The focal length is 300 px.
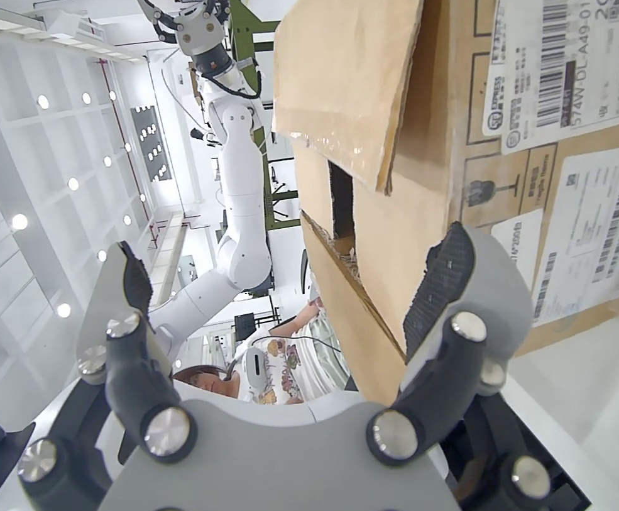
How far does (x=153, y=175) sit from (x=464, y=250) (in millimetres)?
7472

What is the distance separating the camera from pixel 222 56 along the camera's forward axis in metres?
0.43

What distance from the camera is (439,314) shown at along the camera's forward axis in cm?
8.5

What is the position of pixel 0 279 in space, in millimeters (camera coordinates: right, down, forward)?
(-4338, 366, 3803)

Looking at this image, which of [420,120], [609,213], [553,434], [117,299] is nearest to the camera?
[117,299]

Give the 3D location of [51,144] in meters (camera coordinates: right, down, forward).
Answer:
(-4.445, -1.881, 4.587)

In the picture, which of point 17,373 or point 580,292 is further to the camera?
point 17,373

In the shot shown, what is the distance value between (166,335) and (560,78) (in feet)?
2.21

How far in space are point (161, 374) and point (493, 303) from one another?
8.7 centimetres

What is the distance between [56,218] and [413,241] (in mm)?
6197

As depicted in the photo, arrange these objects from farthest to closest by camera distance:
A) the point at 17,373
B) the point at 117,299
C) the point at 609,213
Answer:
the point at 17,373 > the point at 609,213 > the point at 117,299

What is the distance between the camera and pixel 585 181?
0.14 m

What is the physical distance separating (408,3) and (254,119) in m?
0.45

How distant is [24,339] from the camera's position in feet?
13.27

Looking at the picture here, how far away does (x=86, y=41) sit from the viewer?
4729 mm

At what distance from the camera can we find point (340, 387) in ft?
3.24

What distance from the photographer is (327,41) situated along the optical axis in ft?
0.58

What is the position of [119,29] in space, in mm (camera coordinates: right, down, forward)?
(-3845, -4522, 5208)

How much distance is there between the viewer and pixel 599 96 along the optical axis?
11.9cm

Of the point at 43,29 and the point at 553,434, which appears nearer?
the point at 553,434

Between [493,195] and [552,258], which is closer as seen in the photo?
[493,195]

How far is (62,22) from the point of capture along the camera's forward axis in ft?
13.81

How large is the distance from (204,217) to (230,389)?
19.507 feet
